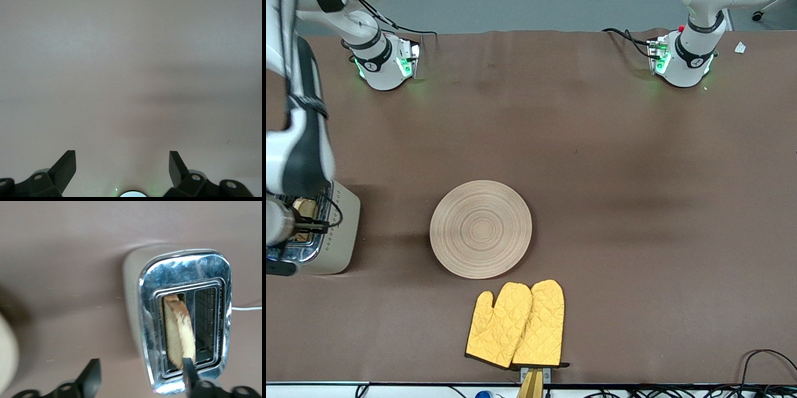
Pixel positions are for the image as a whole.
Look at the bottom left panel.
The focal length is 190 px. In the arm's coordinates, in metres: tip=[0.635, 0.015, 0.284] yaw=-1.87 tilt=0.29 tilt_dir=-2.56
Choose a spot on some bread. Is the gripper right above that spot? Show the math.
Bread: at (178, 333)
Spot straight below the gripper: (119, 287)
Error right in the image ≈ 0.070 m
Error up in the image ≈ -0.022 m
Image right, in the arm's axes = (cos(yaw), sin(yaw)) = (cos(-1.87), sin(-1.87)) = (-0.295, -0.956)
Image up, in the arm's axes = (-sin(yaw), cos(yaw)) = (0.956, -0.295)
Move = error right * image right + error up * image up = 0.070 * (-0.295, -0.956) + (-0.022) * (0.956, -0.295) = (-0.042, -0.060) m
Goal = tip + move = (0.635, 0.015) + (-0.042, -0.060) = (0.593, -0.045) m
Distance to move = sqrt((-0.042)^2 + (-0.060)^2) = 0.073 m
Lined up (within 0.02 m)? 0.073 >= 0.02, so no
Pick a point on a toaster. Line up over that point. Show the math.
Toaster: at (186, 272)
Spot straight below the gripper: (119, 287)
Error right in the image ≈ 0.085 m
Error up in the image ≈ 0.061 m
Image right, in the arm's axes = (cos(yaw), sin(yaw)) = (cos(-1.87), sin(-1.87)) = (-0.295, -0.956)
Image up, in the arm's axes = (-sin(yaw), cos(yaw)) = (0.956, -0.295)
Move = error right * image right + error up * image up = 0.085 * (-0.295, -0.956) + 0.061 * (0.956, -0.295) = (0.033, -0.099) m
Goal = tip + move = (0.635, 0.015) + (0.033, -0.099) = (0.668, -0.084) m
Distance to move = sqrt(0.033^2 + (-0.099)^2) = 0.104 m
Lined up before the move (within 0.02 m)? 0.104 >= 0.02, so no
